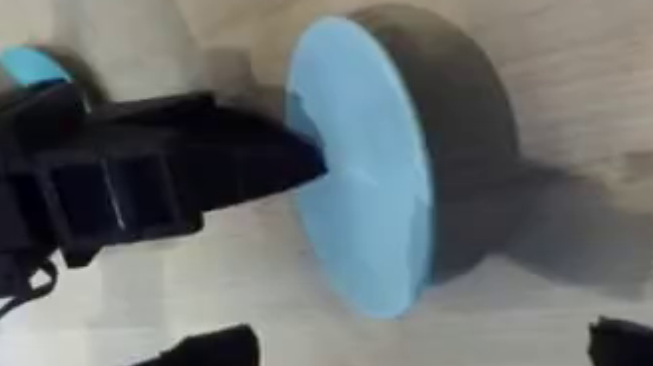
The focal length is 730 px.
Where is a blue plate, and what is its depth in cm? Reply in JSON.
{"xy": [363, 207], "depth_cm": 29.1}
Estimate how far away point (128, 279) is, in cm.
43.3
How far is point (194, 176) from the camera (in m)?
0.270
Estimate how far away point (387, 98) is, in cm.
24.3
